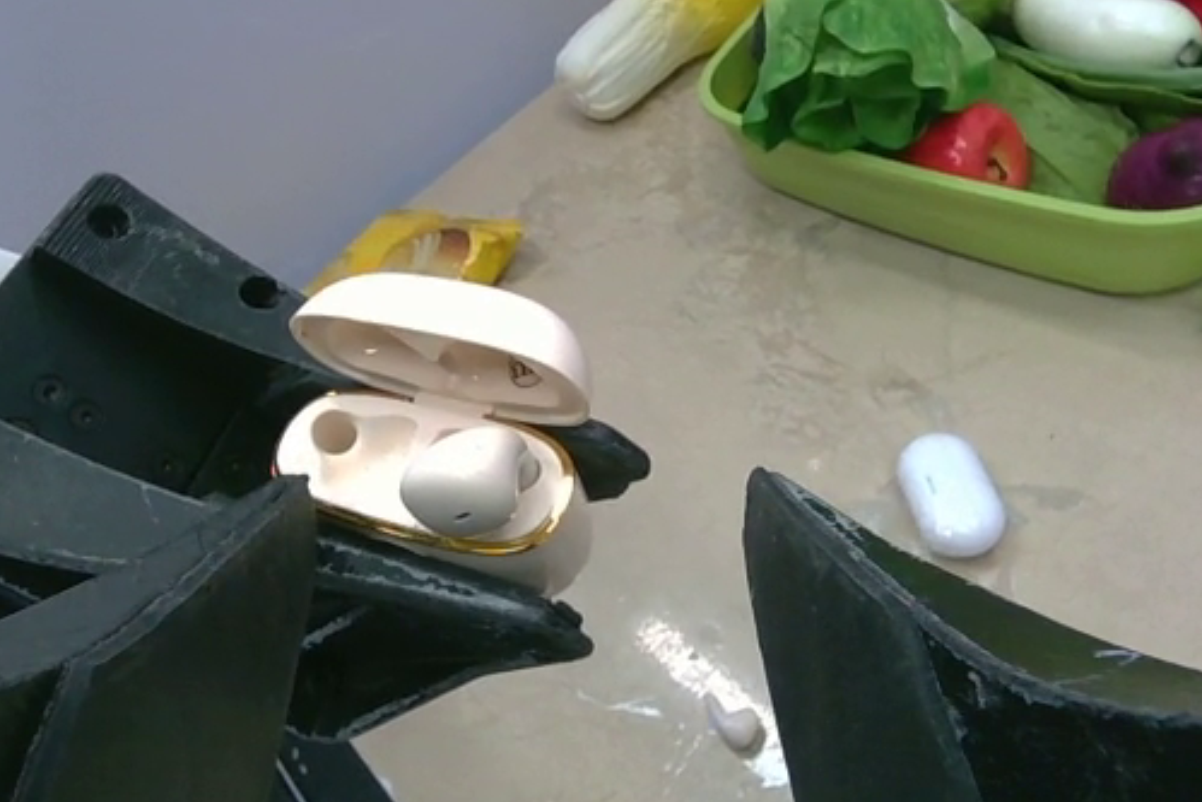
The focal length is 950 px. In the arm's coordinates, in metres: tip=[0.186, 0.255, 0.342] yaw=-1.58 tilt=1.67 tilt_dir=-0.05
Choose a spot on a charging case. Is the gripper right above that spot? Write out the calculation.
Charging case: pixel (449, 352)
Where the gripper would land: (525, 492)
Gap right in the picture ≈ -0.006 m
Gap up in the picture ≈ 0.017 m
Picture right, in the arm's axes = (cos(yaw), sin(yaw)) = (cos(-1.58), sin(-1.58)) = (-0.009, -1.000)
Picture up, in the arm's axes = (-sin(yaw), cos(yaw)) = (1.000, -0.009)
Move = gap right × picture right + gap up × picture up = -0.006 × (-0.009, -1.000) + 0.017 × (1.000, -0.009) = (0.017, 0.006) m
New position = tip + move = (0.186, 0.255) + (0.017, 0.006) = (0.203, 0.261) m
Length of the move = √(0.017² + 0.006²) = 0.018 m
Lined up (within 0.02 m)? 0.018 < 0.02, so yes
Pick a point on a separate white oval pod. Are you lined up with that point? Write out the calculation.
Separate white oval pod: pixel (945, 482)
Where the gripper would land: (525, 492)
Gap right in the picture ≈ 0.100 m
Gap up in the picture ≈ 0.196 m
Picture right, in the arm's axes = (cos(yaw), sin(yaw)) = (cos(-1.58), sin(-1.58)) = (-0.009, -1.000)
Picture up, in the arm's axes = (-sin(yaw), cos(yaw)) = (1.000, -0.009)
Move = gap right × picture right + gap up × picture up = 0.100 × (-0.009, -1.000) + 0.196 × (1.000, -0.009) = (0.195, -0.102) m
New position = tip + move = (0.186, 0.255) + (0.195, -0.102) = (0.381, 0.153) m
Length of the move = √(0.195² + (-0.102)²) = 0.220 m
Lined up (within 0.02 m)? 0.220 ≥ 0.02, so no
